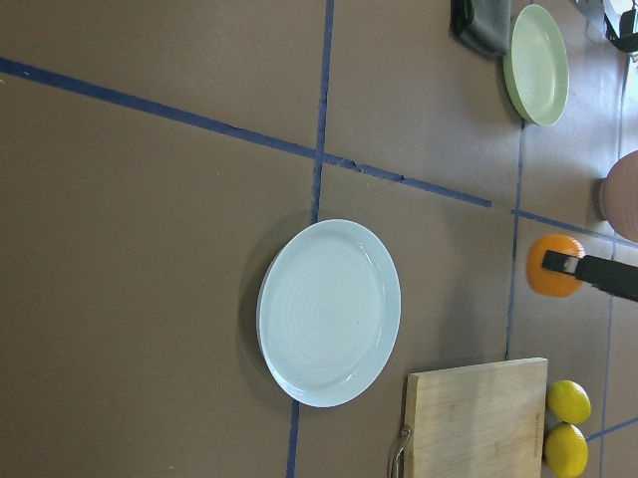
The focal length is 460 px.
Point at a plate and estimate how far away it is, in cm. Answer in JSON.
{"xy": [329, 304], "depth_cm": 47.8}
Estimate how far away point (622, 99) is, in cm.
99.6
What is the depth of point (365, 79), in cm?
51.2
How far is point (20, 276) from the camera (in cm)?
31.0
